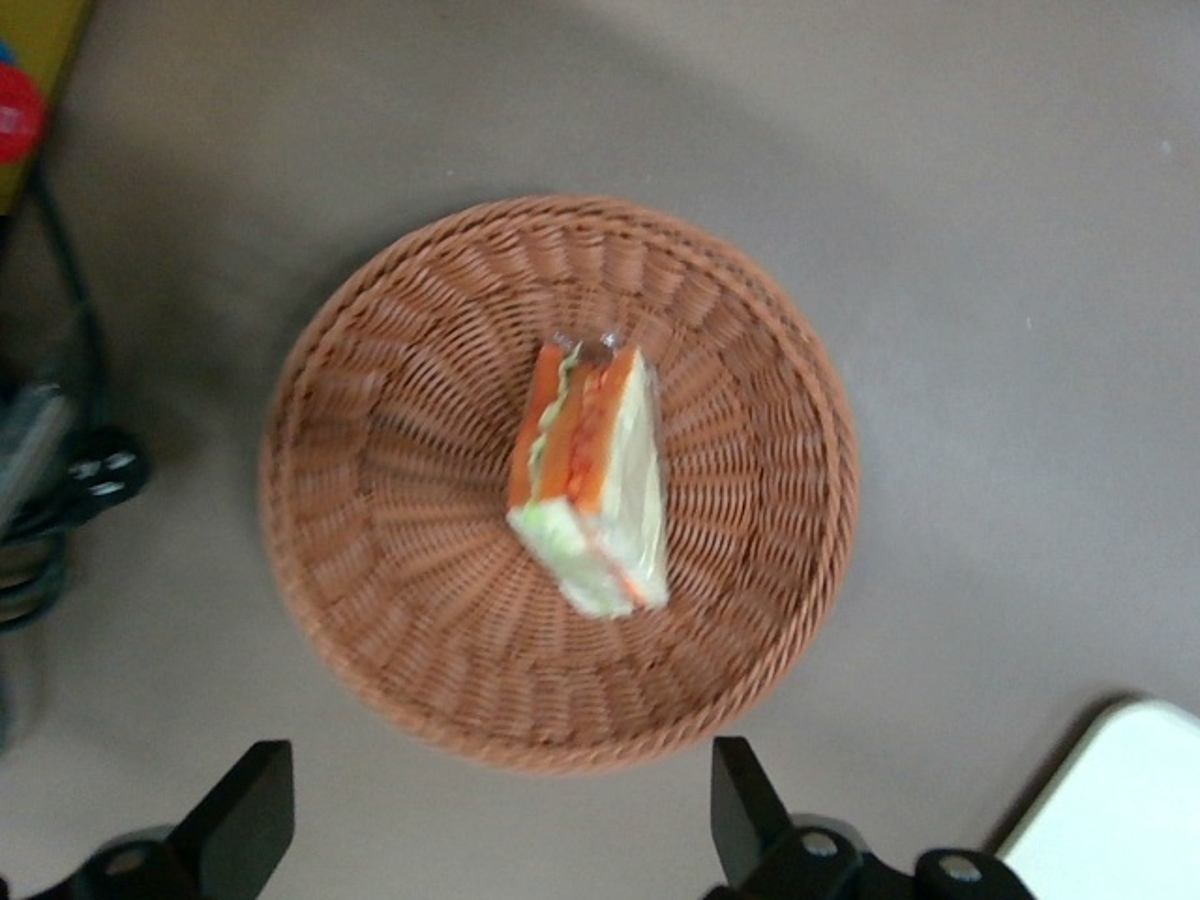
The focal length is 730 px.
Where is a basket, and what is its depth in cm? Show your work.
Location: (392, 471)
Edges: (352, 275), (767, 690)
Apparent span = √((767 - 352)² + (690 - 275)²) = 587 px
Physical span ≈ 29.1 cm
Distance = focal length · physical span / apparent span = 730 · 29.1 / 587 = 36.2 cm
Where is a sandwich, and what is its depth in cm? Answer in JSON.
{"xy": [591, 479], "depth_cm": 28.0}
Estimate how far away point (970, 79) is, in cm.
37.4
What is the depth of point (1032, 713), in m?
0.45
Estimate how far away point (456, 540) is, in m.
0.40
